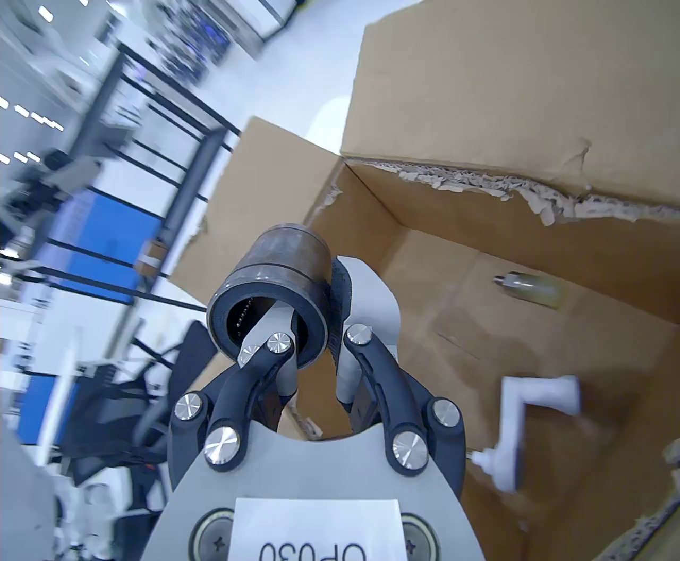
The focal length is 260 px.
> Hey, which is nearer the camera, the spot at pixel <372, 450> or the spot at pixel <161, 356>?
The spot at pixel <372, 450>
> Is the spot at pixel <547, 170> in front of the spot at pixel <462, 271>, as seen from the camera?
Yep
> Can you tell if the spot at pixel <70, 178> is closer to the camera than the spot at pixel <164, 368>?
Yep
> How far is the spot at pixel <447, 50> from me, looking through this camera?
Approx. 164 millimetres
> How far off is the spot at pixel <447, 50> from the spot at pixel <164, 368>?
Approx. 1667 millimetres
